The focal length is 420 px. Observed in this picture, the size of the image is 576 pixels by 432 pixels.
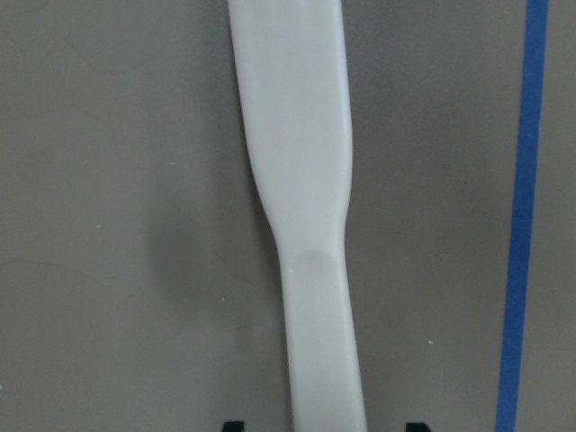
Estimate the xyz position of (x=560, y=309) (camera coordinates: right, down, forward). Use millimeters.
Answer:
(134, 47, 204)

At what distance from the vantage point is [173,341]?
20.9 centimetres

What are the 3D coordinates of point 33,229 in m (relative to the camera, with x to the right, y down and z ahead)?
(-0.126, 0.007, 0.205)

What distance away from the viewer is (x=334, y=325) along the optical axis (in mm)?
154

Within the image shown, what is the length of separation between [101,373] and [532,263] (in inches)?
8.72

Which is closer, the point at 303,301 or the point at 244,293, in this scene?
the point at 303,301

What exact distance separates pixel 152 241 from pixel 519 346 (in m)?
0.189

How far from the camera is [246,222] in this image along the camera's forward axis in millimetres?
203

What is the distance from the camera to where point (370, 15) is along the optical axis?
0.193 m

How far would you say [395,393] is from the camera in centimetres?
20.9

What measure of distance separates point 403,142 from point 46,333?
0.659 feet

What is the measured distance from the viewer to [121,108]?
0.199 metres

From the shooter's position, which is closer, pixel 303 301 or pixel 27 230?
pixel 303 301

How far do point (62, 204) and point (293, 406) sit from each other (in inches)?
5.68

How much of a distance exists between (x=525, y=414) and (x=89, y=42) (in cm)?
28.1

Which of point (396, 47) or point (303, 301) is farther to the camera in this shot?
point (396, 47)

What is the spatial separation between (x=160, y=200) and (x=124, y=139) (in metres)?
0.034

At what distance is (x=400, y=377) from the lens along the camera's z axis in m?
0.208

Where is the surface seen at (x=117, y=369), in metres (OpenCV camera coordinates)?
(-0.087, 0.078, 0.210)

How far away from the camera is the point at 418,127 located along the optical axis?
197mm

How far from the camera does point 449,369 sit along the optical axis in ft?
0.681
